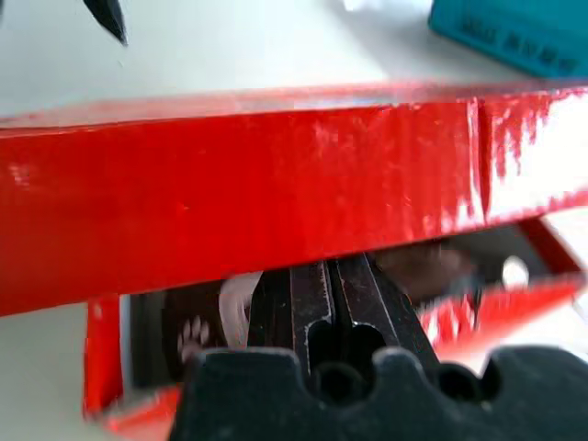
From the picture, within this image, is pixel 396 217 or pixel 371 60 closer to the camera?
pixel 396 217

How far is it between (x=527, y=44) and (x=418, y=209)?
33.7 cm

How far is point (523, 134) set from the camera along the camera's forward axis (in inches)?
3.13

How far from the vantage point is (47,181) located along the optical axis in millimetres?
64

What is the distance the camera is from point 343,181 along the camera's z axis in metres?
0.07

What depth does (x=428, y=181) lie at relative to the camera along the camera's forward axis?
3.02 inches

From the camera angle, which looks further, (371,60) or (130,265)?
(371,60)

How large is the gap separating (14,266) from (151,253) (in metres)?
0.02

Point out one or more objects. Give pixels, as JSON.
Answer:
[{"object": "box", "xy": [203, 322]}]

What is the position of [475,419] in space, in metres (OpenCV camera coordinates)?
(0.026, 0.028, 0.050)

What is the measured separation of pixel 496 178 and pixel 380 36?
36.8 cm

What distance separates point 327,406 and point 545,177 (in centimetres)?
7.1

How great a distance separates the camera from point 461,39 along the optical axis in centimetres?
35.2

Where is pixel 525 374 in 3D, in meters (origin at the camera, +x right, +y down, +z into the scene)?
(0.038, 0.025, 0.057)

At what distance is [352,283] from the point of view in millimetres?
70

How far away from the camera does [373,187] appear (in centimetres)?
7.4

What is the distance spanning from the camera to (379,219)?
0.08 metres
